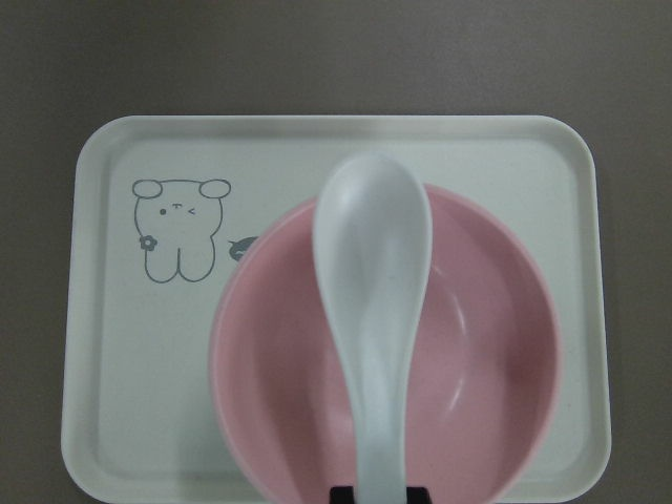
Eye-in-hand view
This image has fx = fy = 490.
Input: Estimate the real-world distance between the spoon near (x=373, y=305) and the pink bowl near (x=494, y=348). Measure in centimeters. Reply in plain English.
Output: That's roughly 9.8 centimetres.
Input: At what distance from the camera does the point at (x=129, y=338) appear in centimeters? Reply in plain English.
Output: It's 28.4 centimetres away.
Input: So how much further back is the pink bowl near (x=494, y=348) than the spoon near (x=373, y=305), then in centimeters? Reply in plain English.
Output: The pink bowl near (x=494, y=348) is 6.9 centimetres farther back.
Input: Estimate the camera's range to the point at (x=100, y=224). Measure in centimeters. Reply in plain English.
Output: 28.9 centimetres or so.
Input: depth from camera for the point at (x=429, y=168)
Measure in centimeters. Reply in plain English.
Output: The point at (x=429, y=168) sits about 29.7 centimetres away.
